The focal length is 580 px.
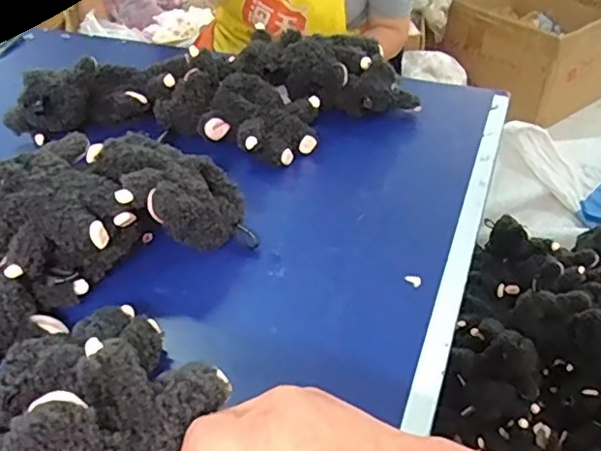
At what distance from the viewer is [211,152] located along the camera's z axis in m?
0.638

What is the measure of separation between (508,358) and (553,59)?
3.066 feet

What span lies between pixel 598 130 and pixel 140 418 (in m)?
1.731

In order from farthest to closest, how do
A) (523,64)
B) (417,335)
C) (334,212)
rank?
(523,64) > (334,212) > (417,335)

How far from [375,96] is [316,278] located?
282 mm

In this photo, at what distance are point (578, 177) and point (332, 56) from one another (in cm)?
93.7

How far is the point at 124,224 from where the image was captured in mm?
483

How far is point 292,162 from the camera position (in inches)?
24.83

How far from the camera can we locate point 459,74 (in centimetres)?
144.0

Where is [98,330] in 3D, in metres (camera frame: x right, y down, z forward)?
(-0.144, 0.075, 0.411)

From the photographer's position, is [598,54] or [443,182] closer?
[443,182]

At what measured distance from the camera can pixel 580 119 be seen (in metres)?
1.649

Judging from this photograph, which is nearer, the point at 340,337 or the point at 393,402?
the point at 393,402

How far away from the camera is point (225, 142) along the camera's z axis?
2.096ft

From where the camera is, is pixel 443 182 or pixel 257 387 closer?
pixel 257 387

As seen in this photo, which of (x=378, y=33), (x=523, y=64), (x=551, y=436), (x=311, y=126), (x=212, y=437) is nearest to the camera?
(x=212, y=437)

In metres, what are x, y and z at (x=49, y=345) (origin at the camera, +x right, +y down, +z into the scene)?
(-0.164, 0.079, 0.378)

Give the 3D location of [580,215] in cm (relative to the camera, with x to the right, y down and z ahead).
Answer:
(63.4, -2.3, 130.9)

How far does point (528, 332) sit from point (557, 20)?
1.391 metres

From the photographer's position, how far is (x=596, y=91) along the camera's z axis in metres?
1.648

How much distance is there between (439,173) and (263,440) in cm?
41.5

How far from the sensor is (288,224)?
55.6 cm

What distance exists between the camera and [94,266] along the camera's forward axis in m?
0.480
